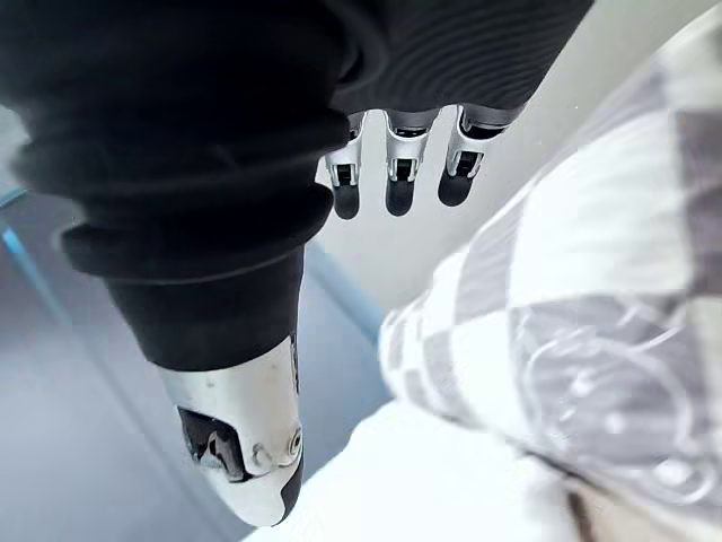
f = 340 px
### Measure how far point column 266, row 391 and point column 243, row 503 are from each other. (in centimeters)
roughly 3.9 centimeters

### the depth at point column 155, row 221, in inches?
roughly 1.9 inches

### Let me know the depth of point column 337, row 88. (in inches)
roughly 2.5 inches

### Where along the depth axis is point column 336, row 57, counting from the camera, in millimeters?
roughly 53 millimeters

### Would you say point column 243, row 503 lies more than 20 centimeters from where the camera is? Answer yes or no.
no

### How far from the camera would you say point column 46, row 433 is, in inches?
roughly 40.7 inches

